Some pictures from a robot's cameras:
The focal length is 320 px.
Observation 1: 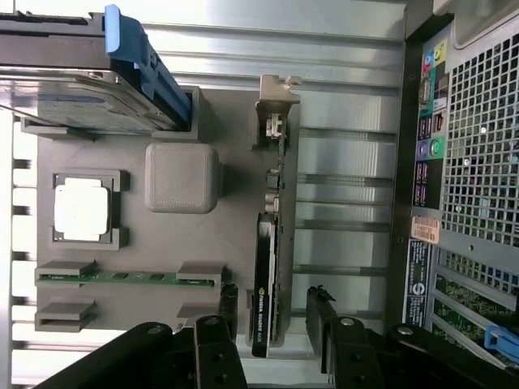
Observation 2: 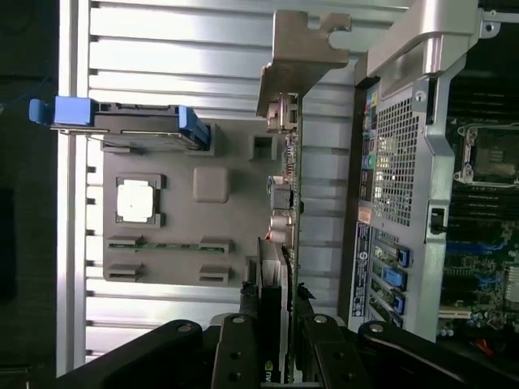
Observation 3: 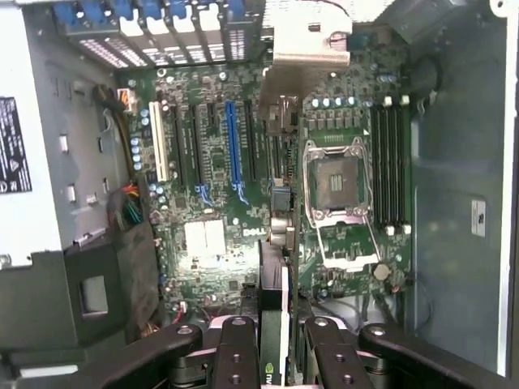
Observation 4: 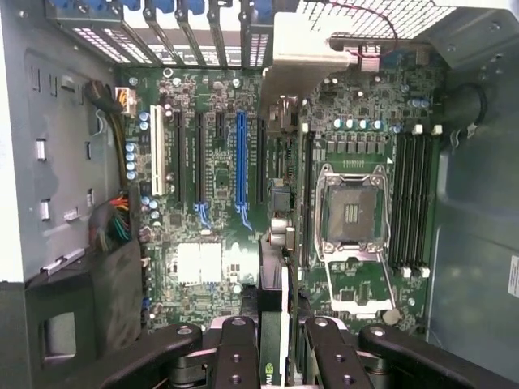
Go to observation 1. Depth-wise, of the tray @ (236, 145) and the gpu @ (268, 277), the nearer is the gpu.
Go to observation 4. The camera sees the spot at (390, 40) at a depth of 279 mm.
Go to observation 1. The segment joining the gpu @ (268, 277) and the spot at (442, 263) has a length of 144 mm.
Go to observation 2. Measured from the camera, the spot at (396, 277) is 273 mm away.
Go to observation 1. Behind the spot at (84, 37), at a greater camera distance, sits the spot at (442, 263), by 129 mm.
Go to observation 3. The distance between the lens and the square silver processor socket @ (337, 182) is 373 mm.
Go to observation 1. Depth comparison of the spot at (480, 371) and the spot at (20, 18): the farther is the spot at (20, 18).
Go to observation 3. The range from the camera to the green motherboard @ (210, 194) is 370 mm.
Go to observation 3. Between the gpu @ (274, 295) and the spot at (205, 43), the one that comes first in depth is the gpu @ (274, 295).
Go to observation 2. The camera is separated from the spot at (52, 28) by 1147 mm.
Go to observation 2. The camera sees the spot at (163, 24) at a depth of 386 mm.
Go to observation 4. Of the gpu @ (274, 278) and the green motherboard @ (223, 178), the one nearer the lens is the gpu.
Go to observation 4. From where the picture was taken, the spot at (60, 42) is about 218 mm away.
